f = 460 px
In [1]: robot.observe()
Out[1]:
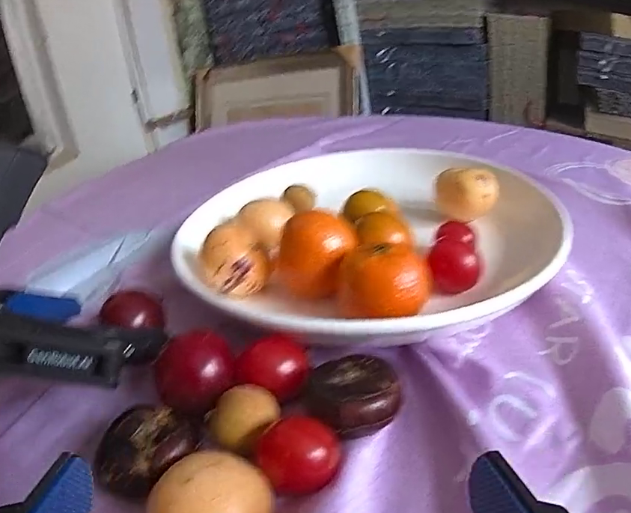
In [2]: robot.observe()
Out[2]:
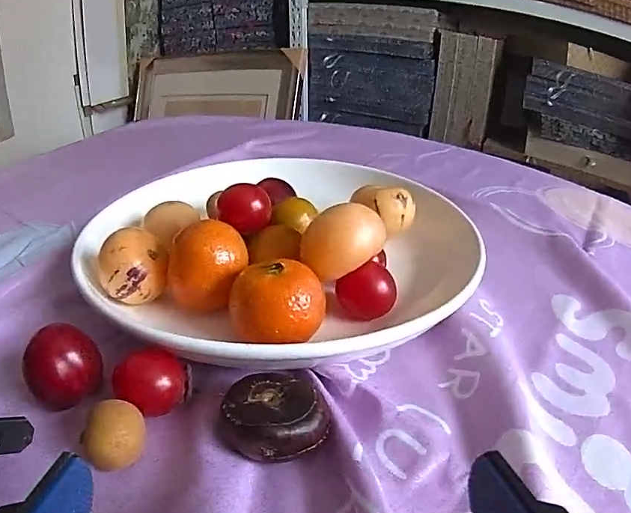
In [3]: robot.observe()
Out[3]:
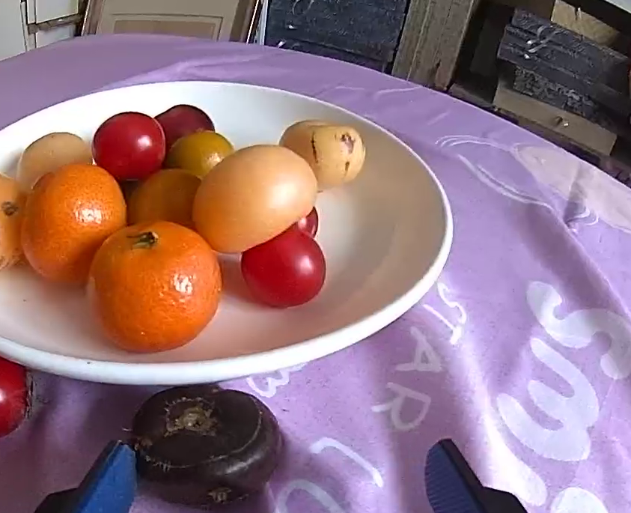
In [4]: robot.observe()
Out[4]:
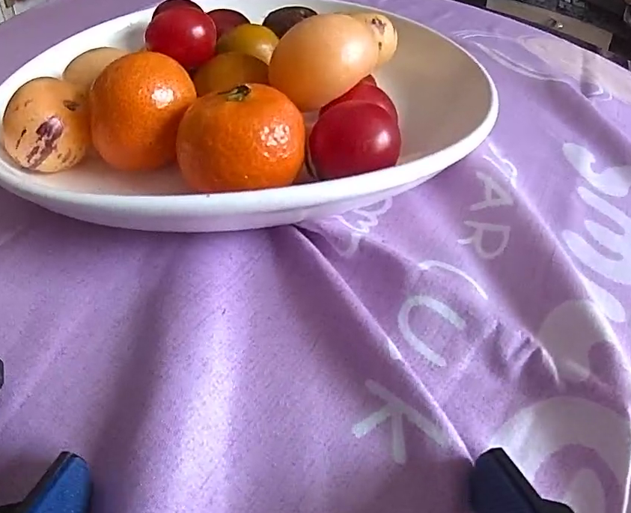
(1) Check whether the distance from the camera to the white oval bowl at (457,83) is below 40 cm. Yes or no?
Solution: yes
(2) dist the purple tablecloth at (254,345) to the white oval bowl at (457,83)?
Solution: Roughly 17 cm.
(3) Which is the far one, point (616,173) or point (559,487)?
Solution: Point (616,173) is farther.
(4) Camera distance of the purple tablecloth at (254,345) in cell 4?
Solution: The depth is 13 cm.
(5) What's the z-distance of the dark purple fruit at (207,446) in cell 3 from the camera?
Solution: Roughly 11 cm.
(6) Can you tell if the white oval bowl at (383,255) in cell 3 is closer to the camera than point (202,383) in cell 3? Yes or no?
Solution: no
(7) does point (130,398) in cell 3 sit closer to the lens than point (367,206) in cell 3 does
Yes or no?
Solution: yes
